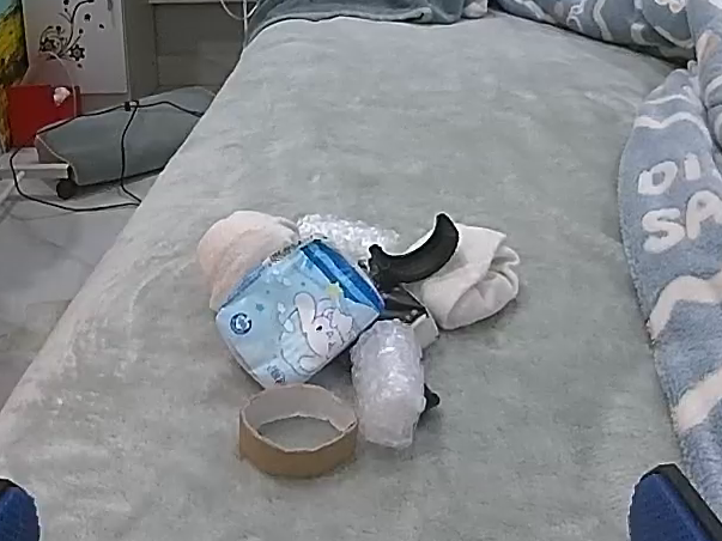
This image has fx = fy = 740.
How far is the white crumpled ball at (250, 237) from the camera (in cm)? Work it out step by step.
Real span ≈ 5.3 cm
Edge pixels: (205, 275), (276, 216)
Apparent span = √((276 - 205)² + (275 - 216)²) = 92 px
Depth = focal length · real span / apparent span = 740 · 5.3 / 92 = 42.6 cm
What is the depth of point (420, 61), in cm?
91.6
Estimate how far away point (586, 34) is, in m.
1.107
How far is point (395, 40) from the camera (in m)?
1.010
